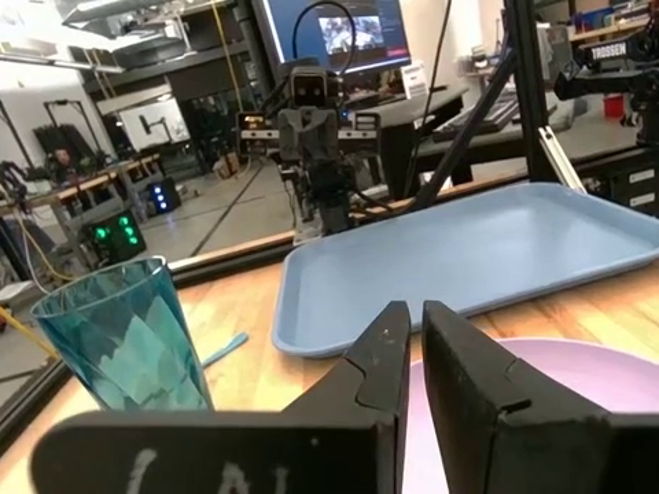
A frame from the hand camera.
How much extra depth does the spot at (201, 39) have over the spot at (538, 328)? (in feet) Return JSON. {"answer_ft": 16.7}
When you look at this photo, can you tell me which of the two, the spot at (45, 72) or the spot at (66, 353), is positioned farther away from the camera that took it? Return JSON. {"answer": "spot at (45, 72)"}
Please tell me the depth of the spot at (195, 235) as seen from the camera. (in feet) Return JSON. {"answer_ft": 15.6}
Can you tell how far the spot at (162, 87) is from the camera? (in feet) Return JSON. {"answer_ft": 18.4}
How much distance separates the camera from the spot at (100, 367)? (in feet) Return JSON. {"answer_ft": 1.0}
